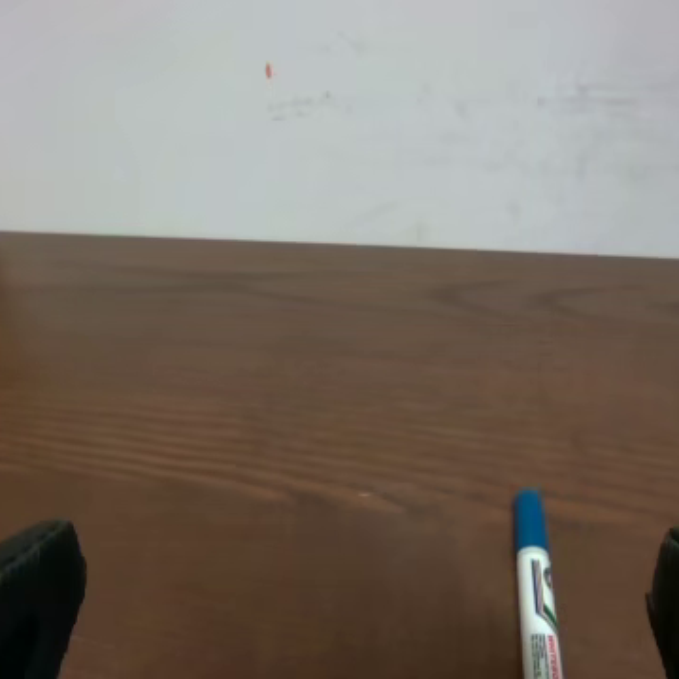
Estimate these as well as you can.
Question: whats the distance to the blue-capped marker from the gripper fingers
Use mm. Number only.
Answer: 187

